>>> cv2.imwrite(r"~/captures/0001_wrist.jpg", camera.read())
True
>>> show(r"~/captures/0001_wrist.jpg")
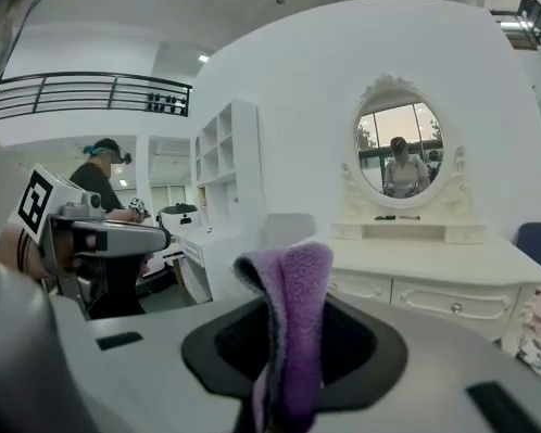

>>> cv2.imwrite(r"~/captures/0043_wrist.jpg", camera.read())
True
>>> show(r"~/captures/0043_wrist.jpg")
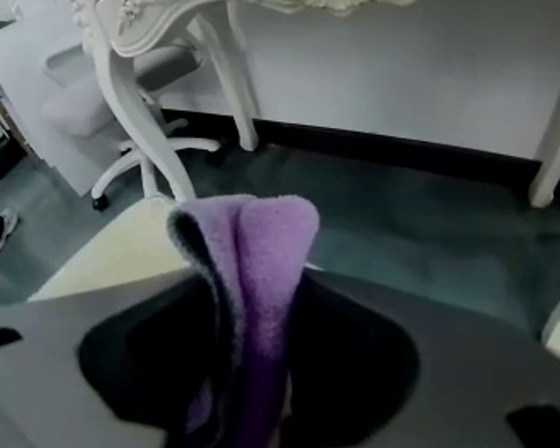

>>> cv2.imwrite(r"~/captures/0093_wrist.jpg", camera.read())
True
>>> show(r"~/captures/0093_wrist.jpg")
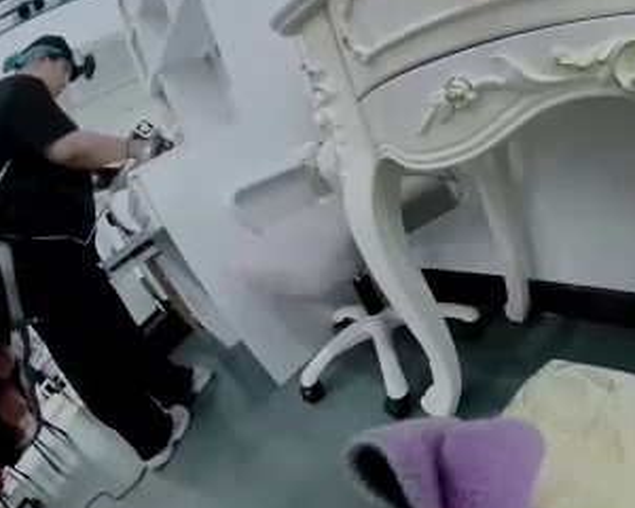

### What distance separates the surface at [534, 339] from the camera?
~66 centimeters

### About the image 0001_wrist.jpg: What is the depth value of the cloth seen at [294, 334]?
~8 centimeters

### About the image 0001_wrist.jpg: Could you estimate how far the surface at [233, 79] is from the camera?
~163 centimeters

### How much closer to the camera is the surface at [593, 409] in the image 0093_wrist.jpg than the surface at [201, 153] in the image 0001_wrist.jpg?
170 centimeters

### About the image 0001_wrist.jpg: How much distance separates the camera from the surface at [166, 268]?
~220 centimeters

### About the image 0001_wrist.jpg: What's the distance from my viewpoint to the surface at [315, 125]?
~93 centimeters

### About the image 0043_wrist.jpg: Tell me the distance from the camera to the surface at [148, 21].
~20 centimeters

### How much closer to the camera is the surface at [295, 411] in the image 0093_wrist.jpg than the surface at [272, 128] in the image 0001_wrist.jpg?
34 centimeters

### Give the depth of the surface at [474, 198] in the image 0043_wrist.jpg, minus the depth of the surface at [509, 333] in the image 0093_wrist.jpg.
-12 centimeters

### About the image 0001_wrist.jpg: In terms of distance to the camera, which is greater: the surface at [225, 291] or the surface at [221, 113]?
the surface at [221, 113]

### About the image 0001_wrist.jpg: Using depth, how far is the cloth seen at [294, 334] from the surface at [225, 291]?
~125 centimeters

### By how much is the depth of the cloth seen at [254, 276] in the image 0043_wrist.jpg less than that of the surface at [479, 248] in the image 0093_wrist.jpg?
74 centimeters

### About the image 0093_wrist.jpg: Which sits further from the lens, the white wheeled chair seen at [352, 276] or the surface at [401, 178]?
the white wheeled chair seen at [352, 276]

